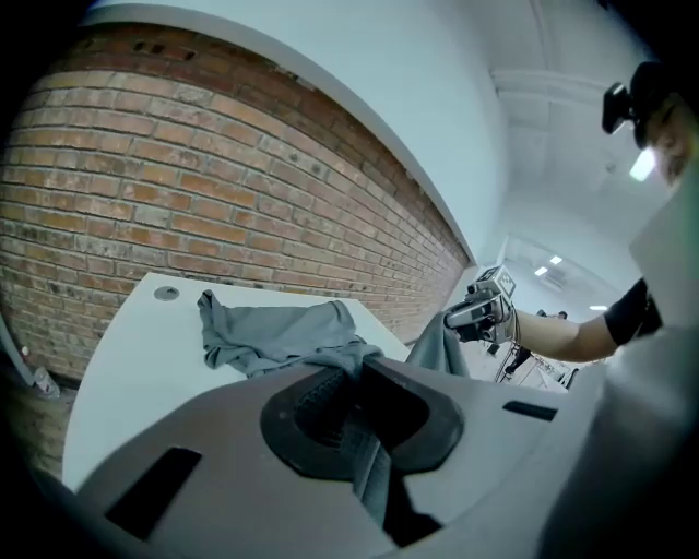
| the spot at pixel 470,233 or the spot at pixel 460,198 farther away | the spot at pixel 470,233 |
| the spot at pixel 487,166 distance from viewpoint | 98.6 centimeters |
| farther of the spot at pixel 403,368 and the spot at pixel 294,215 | the spot at pixel 294,215 |
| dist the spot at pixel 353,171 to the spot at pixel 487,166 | 129.1 centimeters |
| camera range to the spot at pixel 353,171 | 57.9 centimeters |
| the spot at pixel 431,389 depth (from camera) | 6.2 centimeters |
